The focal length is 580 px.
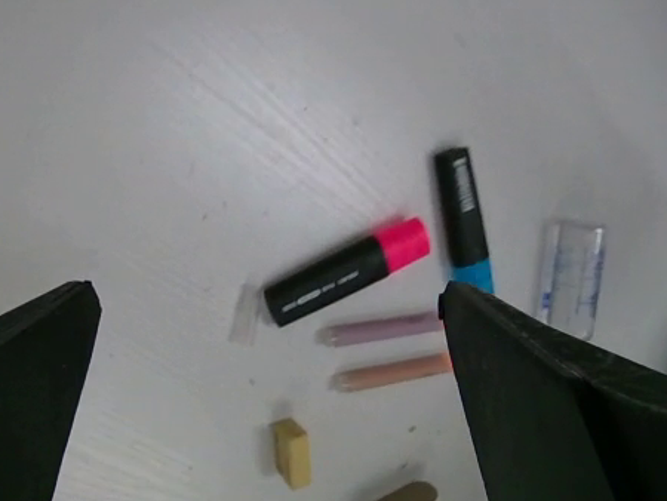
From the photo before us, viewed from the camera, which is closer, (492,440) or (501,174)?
(492,440)

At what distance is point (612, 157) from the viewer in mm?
449

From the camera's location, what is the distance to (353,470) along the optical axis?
1.243 ft

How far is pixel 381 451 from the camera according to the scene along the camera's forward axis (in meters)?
0.388

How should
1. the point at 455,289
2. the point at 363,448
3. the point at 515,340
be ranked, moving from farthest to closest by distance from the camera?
the point at 363,448, the point at 455,289, the point at 515,340

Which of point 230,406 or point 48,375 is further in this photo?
point 230,406

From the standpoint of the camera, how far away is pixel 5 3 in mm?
234

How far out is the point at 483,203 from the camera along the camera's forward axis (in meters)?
0.392

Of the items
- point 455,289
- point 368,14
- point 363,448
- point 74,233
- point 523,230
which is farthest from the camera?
point 523,230

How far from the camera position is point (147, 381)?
0.978 feet

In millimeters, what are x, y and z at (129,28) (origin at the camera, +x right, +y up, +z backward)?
(-95, 104, -261)

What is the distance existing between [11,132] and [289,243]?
0.150 meters

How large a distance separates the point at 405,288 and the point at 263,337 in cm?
9.9

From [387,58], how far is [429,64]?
0.030 metres

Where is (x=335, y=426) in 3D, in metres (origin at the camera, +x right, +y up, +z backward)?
(0.001, -0.109, -0.365)

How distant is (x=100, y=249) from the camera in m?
0.273

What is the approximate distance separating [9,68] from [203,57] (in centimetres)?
8.9

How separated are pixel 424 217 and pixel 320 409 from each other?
135mm

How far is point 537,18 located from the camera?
0.386 meters

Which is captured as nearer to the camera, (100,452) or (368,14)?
(100,452)

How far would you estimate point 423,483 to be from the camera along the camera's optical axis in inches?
15.94

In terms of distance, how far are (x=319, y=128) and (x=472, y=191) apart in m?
0.110

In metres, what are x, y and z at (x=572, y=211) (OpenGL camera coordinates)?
(0.175, 0.029, -0.437)
